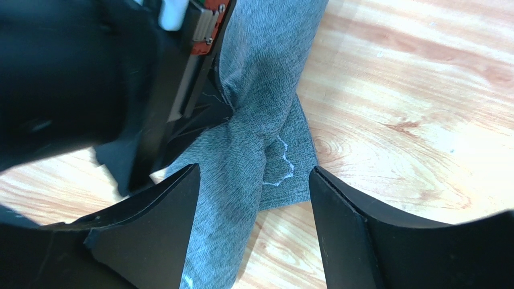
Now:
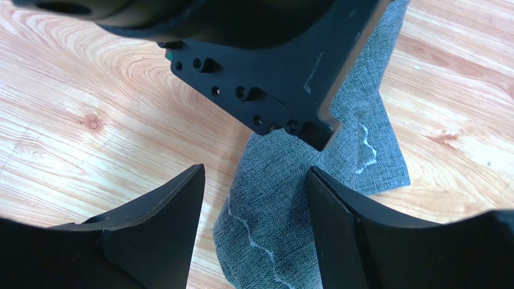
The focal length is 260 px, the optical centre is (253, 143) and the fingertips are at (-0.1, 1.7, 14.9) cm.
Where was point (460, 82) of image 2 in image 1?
[427, 67]
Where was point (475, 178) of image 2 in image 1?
[435, 166]
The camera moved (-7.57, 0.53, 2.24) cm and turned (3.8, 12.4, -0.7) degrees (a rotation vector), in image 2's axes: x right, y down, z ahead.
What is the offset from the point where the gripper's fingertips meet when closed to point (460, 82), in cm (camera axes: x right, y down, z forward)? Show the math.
Same point in image 1: (427, 67)
Lens distortion: small
With the camera's turn undone = (427, 67) rotated by (-3.8, -12.4, 0.7) degrees = (354, 94)
Disparity in x = 354 - 460 = -106 px
Pixels from centre = 354 - 253 = 101 px
Depth = (focal length * move right - pixels from centre * move ahead) / disparity = (260 * (-7.57) - 101 * 2.24) / (-106) = (-1968.2 - 226.24) / (-106) = -2194.44 / (-106) = 20.7 cm
Right of the camera ~ 16.7 cm
Down from the camera ~ -5.0 cm
From the fingertips = (right, down, depth) - fingertips = (16.7, -5.0, 20.7) - (-0.1, 1.7, 14.9) = (16.8, -6.7, 5.8) cm
Would the fingertips close on that exact spot? no
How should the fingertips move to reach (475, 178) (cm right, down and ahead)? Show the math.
Same point in image 1: (435, 166)
Lens distortion: small
With the camera's turn undone = (435, 166) rotated by (-3.8, -12.4, 0.7) degrees = (362, 182)
Disparity in x = 362 - 475 = -113 px
Pixels from centre = 362 - 253 = 109 px
Depth = (focal length * move right - pixels from centre * move ahead) / disparity = (260 * (-7.57) - 109 * 2.24) / (-113) = (-1968.2 - 244.16) / (-113) = -2212.36 / (-113) = 19.6 cm
Right of the camera ~ 17.0 cm
Down from the camera ~ 2.7 cm
From the fingertips = (right, down, depth) - fingertips = (17.0, 2.7, 19.6) - (-0.1, 1.7, 14.9) = (17.1, 1.0, 4.7) cm
Would the fingertips close on that exact spot? no
